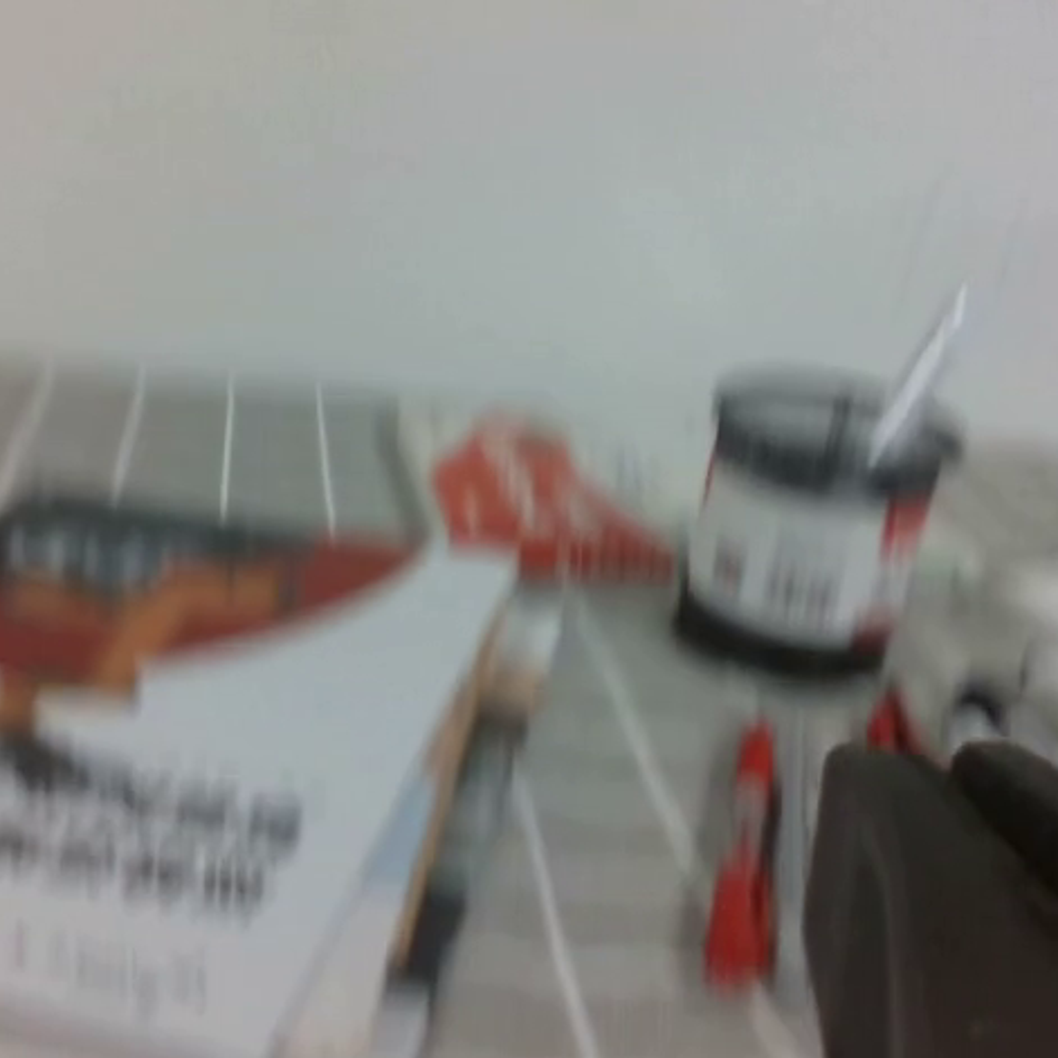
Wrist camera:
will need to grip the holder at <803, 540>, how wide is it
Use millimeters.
~79 mm
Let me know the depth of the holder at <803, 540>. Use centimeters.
~48.8 cm
